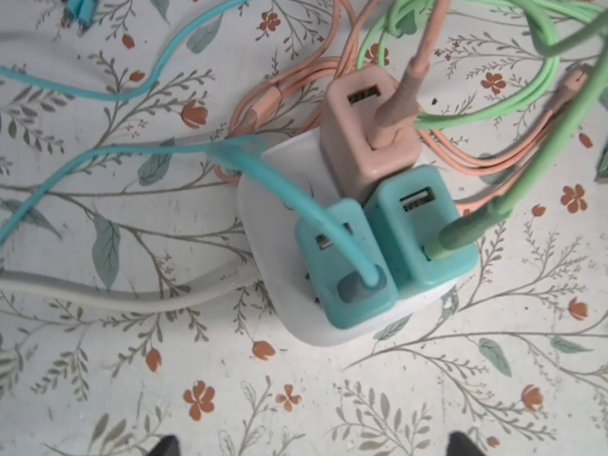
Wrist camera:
- spatial distance the point at (160, 210) to the pink plug seen at (359, 147): 127 millimeters
- extra depth of the point at (442, 135) over the pink plug seen at (359, 147): 82 millimeters
- depth of the point at (230, 1): 239 millimeters
- depth to the point at (495, 429): 184 millimeters
- Euclidean the point at (442, 135)–the point at (211, 131): 137 millimeters
- measured depth of the point at (367, 291): 119 millimeters
- lens-to-point at (211, 131) distance: 221 millimeters
- the point at (92, 216) depth estimate: 209 millimeters
